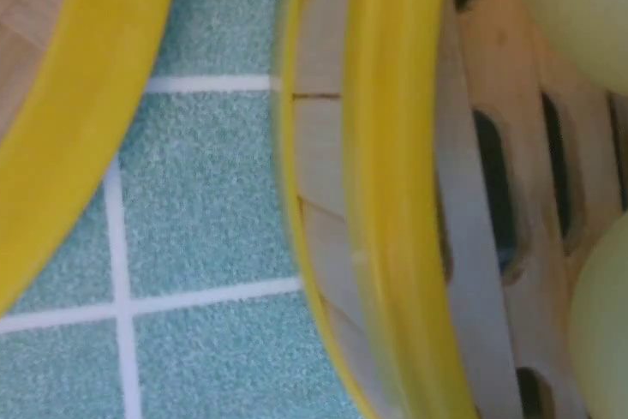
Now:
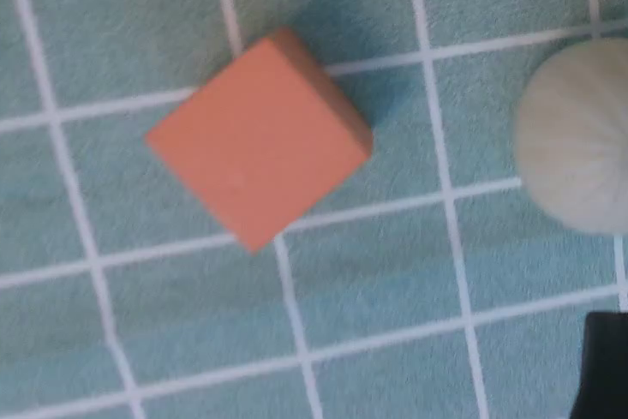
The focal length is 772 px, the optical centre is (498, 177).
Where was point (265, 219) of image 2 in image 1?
out of view
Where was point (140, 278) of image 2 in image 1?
out of view
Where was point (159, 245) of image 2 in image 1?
out of view
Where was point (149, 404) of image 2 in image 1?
out of view
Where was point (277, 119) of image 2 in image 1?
out of view
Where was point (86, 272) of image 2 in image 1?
out of view
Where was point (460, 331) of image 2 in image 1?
out of view
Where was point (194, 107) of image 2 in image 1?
out of view
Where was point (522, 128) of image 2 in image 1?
out of view
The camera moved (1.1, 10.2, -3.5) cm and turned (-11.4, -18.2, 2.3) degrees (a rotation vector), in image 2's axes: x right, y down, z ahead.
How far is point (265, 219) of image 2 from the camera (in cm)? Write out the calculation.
Same point in image 1: out of view, so can't triangulate
Depth by eye ≈ 18.0 cm
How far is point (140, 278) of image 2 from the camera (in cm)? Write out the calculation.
Same point in image 1: out of view, so can't triangulate
Depth by eye ≈ 21.3 cm
